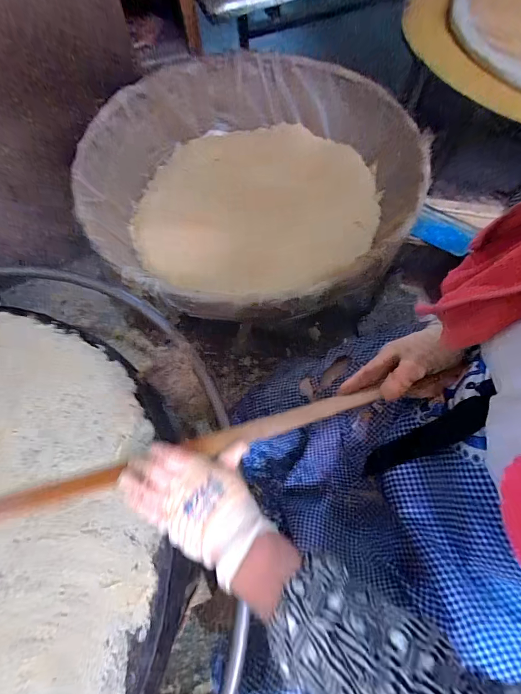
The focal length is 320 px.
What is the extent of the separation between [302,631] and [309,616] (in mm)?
12

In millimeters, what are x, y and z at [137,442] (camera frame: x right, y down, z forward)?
(-151, 118, 398)

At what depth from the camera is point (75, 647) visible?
0.32 m

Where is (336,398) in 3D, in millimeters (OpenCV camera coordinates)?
(93, 64, 398)

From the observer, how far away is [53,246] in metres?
1.05

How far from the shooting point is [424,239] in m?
0.71

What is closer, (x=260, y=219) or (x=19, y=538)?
(x=19, y=538)

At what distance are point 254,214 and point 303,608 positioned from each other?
83.4 centimetres

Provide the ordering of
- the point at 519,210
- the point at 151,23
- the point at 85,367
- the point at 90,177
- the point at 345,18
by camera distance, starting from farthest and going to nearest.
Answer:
the point at 345,18
the point at 151,23
the point at 90,177
the point at 85,367
the point at 519,210

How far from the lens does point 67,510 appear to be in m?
0.37

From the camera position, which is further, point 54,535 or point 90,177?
point 90,177

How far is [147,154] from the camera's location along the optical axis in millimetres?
915

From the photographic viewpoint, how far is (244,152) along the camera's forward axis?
101.6cm

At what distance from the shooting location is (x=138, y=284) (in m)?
0.61

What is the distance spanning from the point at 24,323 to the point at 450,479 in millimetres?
589

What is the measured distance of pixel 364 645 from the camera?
22.2cm

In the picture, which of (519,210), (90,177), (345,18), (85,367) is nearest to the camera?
(519,210)

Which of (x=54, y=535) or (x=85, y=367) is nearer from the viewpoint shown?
(x=54, y=535)

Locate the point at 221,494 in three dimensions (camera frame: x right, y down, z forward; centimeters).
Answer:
(-3.9, 14.8, 32.4)

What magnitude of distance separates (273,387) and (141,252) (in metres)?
0.53

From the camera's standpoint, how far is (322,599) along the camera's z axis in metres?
0.25

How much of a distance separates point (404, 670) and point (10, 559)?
391 millimetres
